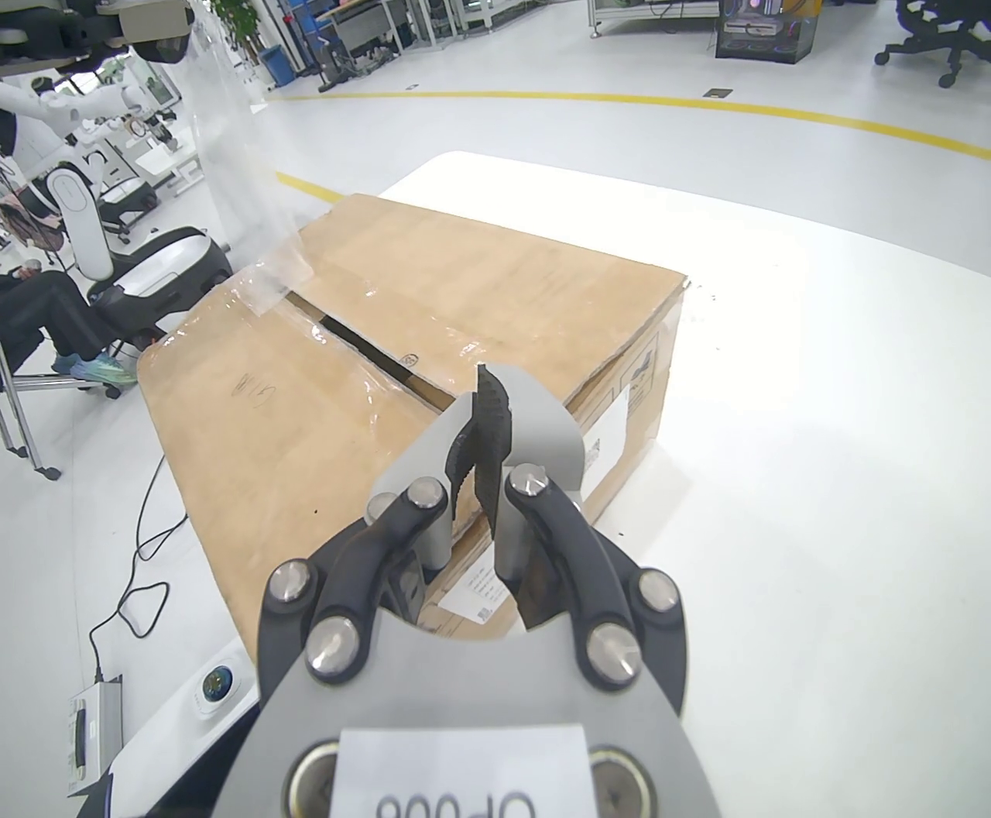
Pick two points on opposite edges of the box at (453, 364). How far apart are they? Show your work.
Real size ≈ 27.2 cm
Edge pixels: (175, 476), (679, 275)
Size in the image = √((679 − 175)² + (476 − 275)²) = 543 px
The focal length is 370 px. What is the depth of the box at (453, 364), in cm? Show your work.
Distance from the camera = focal length × real size / size in the image = 370 × 27.2 / 543 = 18.5 cm
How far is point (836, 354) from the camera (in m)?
0.286
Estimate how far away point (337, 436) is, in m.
0.174
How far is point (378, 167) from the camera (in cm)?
240.9
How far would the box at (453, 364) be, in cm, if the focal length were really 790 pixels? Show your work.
Distance from the camera = focal length × real size / size in the image = 790 × 27.2 / 543 = 39.6 cm
